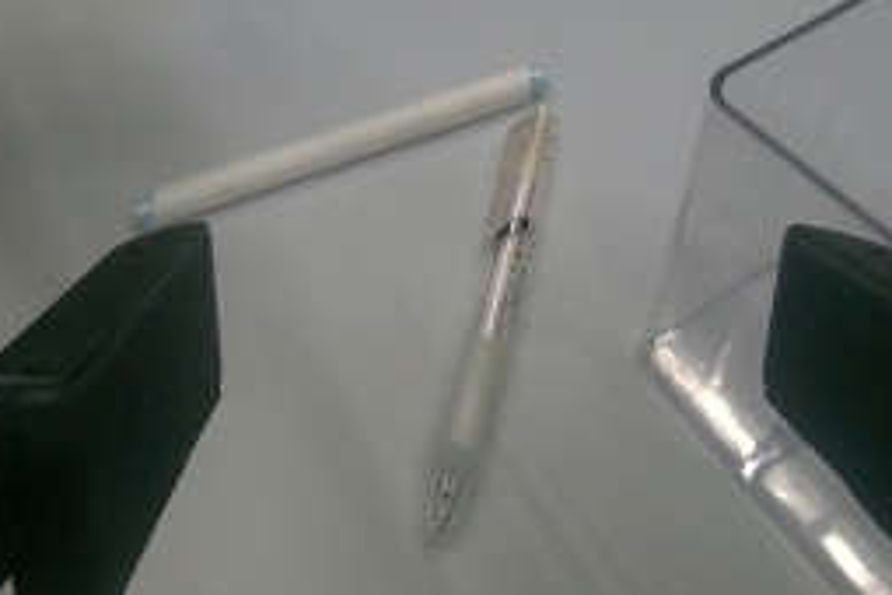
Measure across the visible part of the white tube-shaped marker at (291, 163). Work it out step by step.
Real size ≈ 15.1 cm
Edge pixels: (129, 218), (547, 77)
Size in pixels = √((547 − 129)² + (218 − 77)²) = 441 px
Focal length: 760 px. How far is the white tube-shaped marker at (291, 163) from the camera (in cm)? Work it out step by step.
Depth = focal length × real size / size in pixels = 760 × 15.1 / 441 = 26.0 cm
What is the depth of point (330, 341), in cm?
22.5
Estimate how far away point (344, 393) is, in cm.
21.4
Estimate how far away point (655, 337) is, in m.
0.212
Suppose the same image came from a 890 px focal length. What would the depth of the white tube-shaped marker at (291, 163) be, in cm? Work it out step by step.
Depth = focal length × real size / size in pixels = 890 × 15.1 / 441 = 30.5 cm
